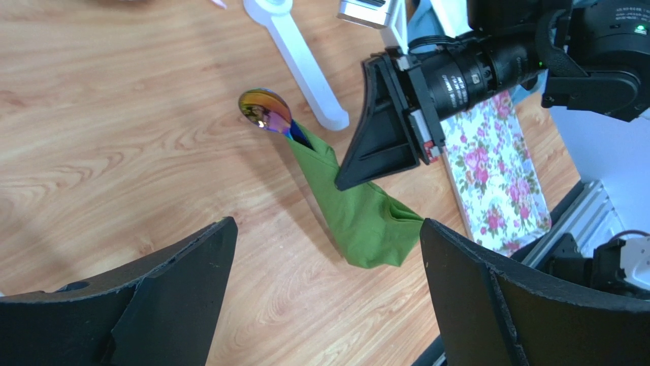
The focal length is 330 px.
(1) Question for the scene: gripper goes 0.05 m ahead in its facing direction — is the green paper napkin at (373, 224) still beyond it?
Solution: yep
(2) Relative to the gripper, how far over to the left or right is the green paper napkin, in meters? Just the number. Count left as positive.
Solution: -0.046
